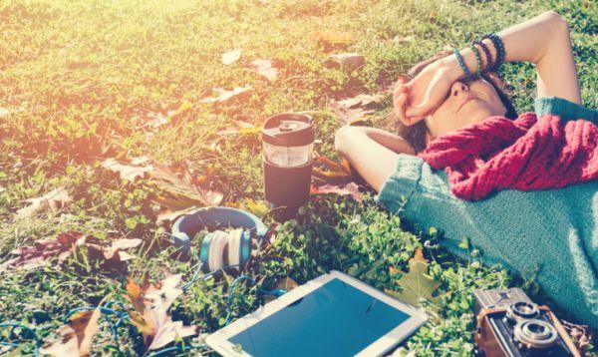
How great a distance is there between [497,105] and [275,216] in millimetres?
1181

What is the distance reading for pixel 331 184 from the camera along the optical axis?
2.85 m

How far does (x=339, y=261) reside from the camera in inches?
89.5

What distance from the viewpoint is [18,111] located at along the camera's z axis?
10.5 feet

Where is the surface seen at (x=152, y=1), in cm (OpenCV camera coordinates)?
(-127, -153, 498)

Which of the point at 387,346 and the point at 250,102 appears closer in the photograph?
the point at 387,346

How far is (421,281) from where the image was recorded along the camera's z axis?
83.9 inches

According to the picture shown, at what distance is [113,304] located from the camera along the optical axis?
2.00m

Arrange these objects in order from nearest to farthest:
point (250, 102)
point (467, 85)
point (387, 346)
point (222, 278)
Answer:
point (387, 346) → point (222, 278) → point (467, 85) → point (250, 102)

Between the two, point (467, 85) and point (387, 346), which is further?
point (467, 85)

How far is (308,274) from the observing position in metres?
2.23

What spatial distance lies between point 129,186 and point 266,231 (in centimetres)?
81

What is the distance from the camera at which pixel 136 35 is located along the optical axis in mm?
4328

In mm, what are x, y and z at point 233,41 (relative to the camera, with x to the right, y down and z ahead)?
(-490, -1029, 4316)

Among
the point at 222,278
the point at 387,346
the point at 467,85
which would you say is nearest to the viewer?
the point at 387,346

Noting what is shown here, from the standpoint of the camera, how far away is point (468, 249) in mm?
2340

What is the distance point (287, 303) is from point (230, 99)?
185 centimetres

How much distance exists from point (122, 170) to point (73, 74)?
127 centimetres

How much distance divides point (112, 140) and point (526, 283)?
84.3 inches

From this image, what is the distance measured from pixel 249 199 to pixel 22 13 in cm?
311

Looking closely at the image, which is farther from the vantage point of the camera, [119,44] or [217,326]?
[119,44]

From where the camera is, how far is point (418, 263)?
86.0 inches

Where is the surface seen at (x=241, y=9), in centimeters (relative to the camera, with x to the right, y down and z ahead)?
(-50, -148, 503)
